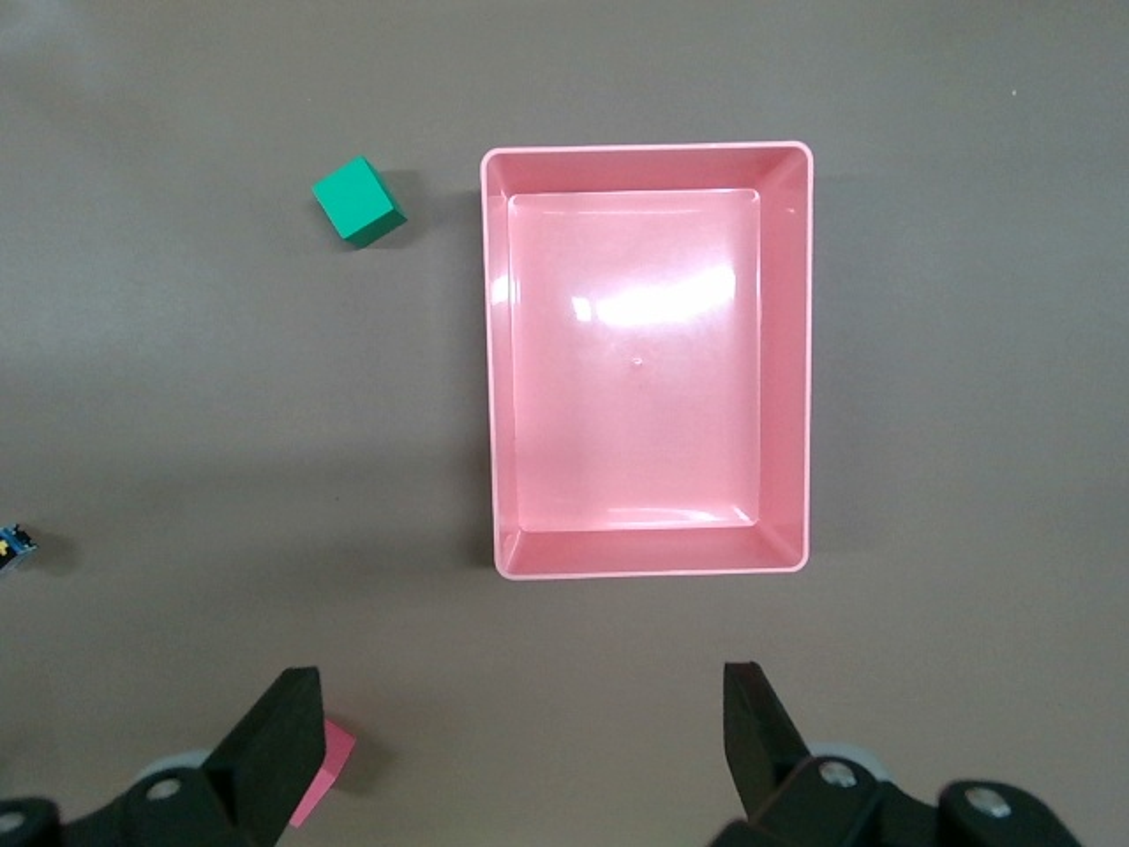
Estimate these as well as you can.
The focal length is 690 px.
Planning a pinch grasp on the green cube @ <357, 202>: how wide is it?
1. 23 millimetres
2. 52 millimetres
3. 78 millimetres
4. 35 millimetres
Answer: 2.
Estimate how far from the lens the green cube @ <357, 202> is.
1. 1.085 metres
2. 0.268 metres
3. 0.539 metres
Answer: 3.
